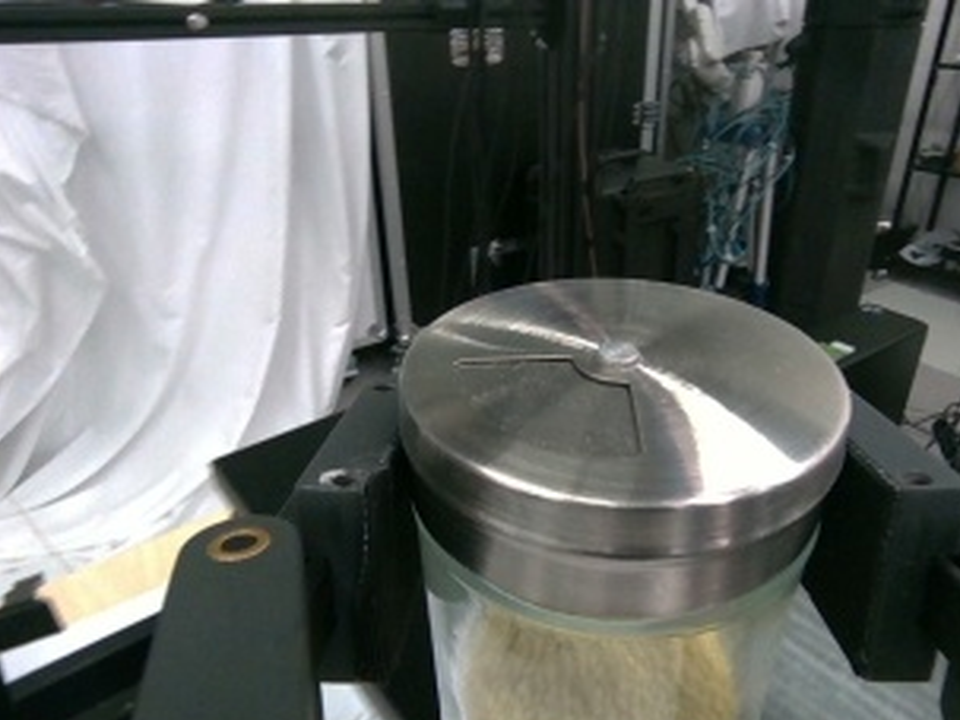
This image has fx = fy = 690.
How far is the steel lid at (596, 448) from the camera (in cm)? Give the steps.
Real size ≈ 4.7 cm
Opposite edges: (407, 448), (841, 448)
Apparent size = 841 − 407 = 434 px
Distance from the camera = focal length × real size ÷ apparent size = 690 × 4.7 ÷ 434 = 7.5 cm
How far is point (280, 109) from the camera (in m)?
1.516
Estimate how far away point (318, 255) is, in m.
1.706
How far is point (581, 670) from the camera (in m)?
0.076
